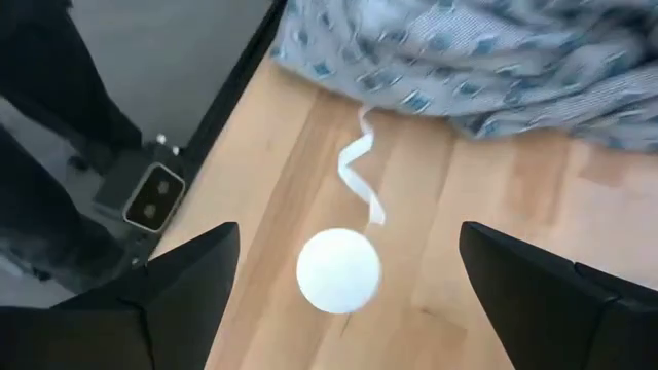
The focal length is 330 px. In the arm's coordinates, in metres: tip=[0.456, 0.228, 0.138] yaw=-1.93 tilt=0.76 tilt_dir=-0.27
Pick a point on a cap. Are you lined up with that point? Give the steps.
Cap: at (337, 269)
Going straight down, the gripper lands at: (360, 280)
Offset right in the picture ≈ -0.014 m
Offset up in the picture ≈ 0.006 m
Picture right, in the arm's axes = (cos(yaw), sin(yaw)) = (cos(-1.93), sin(-1.93)) = (-0.352, -0.936)
Picture up, in the arm's axes = (-sin(yaw), cos(yaw)) = (0.936, -0.352)
Move = offset right · picture right + offset up · picture up = -0.014 · (-0.352, -0.936) + 0.006 · (0.936, -0.352) = (0.011, 0.011) m
New position = tip + move = (0.456, 0.228) + (0.011, 0.011) = (0.467, 0.239) m
Distance to move = √(0.011² + 0.011²) = 0.016 m
Lined up (within 0.02 m)? 0.016 < 0.02, so yes
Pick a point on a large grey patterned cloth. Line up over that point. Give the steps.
Large grey patterned cloth: at (464, 62)
Going straight down, the gripper lands at: (360, 280)
Offset right in the picture ≈ 0.077 m
Offset up in the picture ≈ 0.145 m
Picture right, in the arm's axes = (cos(yaw), sin(yaw)) = (cos(-1.93), sin(-1.93)) = (-0.352, -0.936)
Picture up, in the arm's axes = (-sin(yaw), cos(yaw)) = (0.936, -0.352)
Move = offset right · picture right + offset up · picture up = 0.077 · (-0.352, -0.936) + 0.145 · (0.936, -0.352) = (0.109, -0.123) m
New position = tip + move = (0.456, 0.228) + (0.109, -0.123) = (0.565, 0.105) m
Distance to move = √(0.109² + (-0.123)²) = 0.164 m
Lined up to begin with (within 0.02 m)? 0.164 ≥ 0.02, so no
